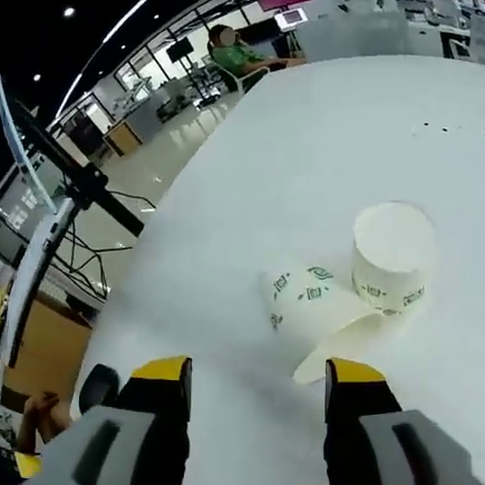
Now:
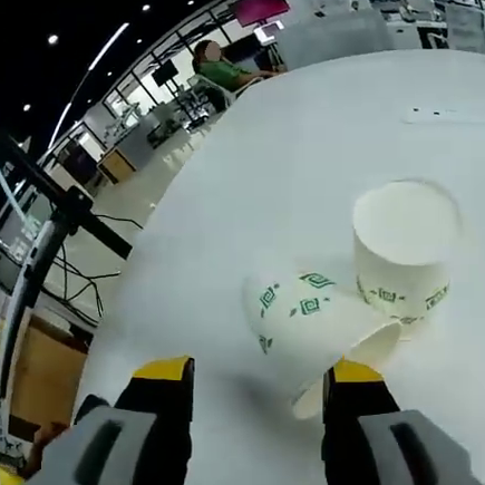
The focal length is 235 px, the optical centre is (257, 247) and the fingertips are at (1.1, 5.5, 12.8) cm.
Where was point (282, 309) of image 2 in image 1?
[292, 294]
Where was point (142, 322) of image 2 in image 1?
[153, 302]
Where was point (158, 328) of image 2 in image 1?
[170, 308]
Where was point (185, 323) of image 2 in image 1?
[198, 304]
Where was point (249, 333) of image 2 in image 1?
[261, 313]
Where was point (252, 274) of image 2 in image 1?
[262, 262]
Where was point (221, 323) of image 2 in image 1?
[232, 305]
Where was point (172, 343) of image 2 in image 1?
[184, 323]
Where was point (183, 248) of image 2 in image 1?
[198, 232]
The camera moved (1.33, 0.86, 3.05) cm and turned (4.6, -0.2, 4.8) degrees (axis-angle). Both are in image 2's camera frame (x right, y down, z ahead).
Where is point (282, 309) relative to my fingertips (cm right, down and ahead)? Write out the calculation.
Match in image 1: (292, 294)
Lens distortion: small
Without the rotation = (292, 294) rotated by (-4.6, 0.2, -4.8) degrees = (298, 311)
Shift in x = 298 - 282 = 16 px
Pixels from centre = 298 - 257 = 41 px
Depth = (focal length * move right - pixels from centre * move ahead) / shift = (235 * 1.33 - 41 * 3.05) / 16 = (312.55 - 125.05) / 16 = 187.5 / 16 = 11.7 cm
Right of the camera: about 1.3 cm
Down from the camera: about 3.3 cm
From the fingertips = (right, down, depth) - fingertips = (1.3, 3.3, 11.7) - (1.1, 5.5, 12.8) = (0.2, -2.2, -1.1) cm
Is that point where the fingertips would close? no
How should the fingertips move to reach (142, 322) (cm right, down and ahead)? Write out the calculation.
Match in image 1: (153, 302)
Lens distortion: too large to triangulate
Estimated depth: about 25.8 cm
Right of the camera: about -14.4 cm
Down from the camera: about 9.5 cm
From the fingertips = (right, down, depth) - fingertips = (-14.4, 9.5, 25.8) - (1.1, 5.5, 12.8) = (-15.5, 4.0, 13.0) cm
Is that point where the fingertips would close? no
